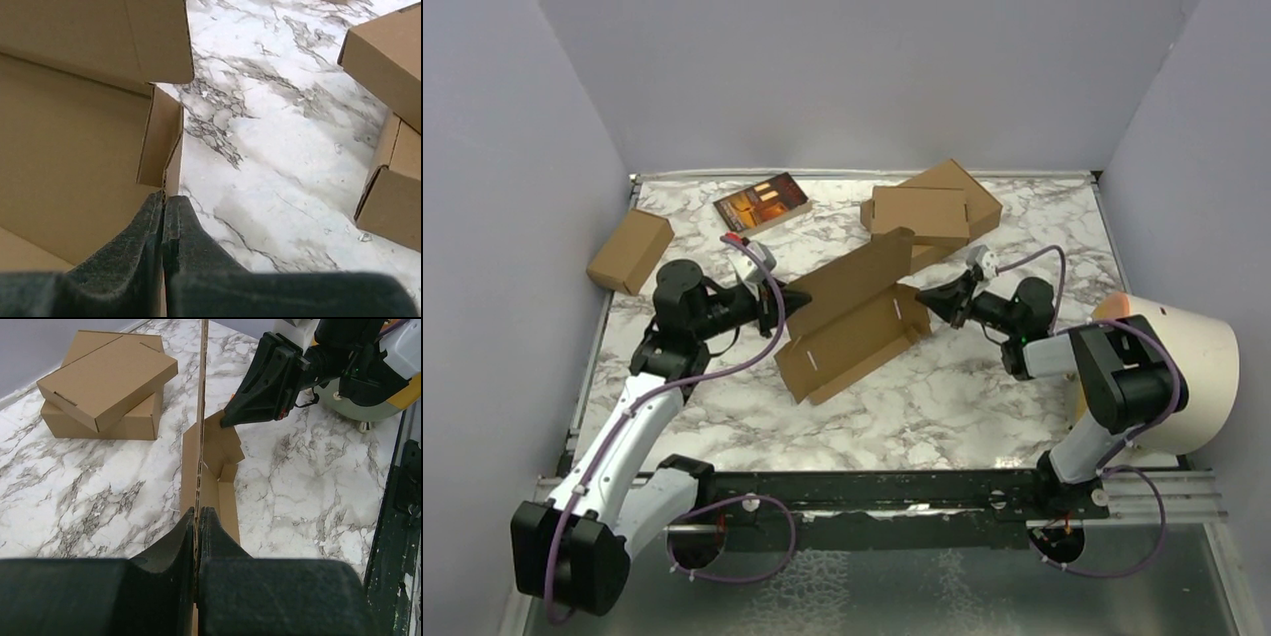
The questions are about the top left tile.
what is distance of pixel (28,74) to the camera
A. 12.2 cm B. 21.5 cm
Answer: B
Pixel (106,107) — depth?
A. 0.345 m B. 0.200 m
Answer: B
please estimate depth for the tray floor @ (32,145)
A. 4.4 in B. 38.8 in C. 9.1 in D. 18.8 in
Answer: C
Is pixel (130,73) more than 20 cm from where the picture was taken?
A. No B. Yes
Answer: A
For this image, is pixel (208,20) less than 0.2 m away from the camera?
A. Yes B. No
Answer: B
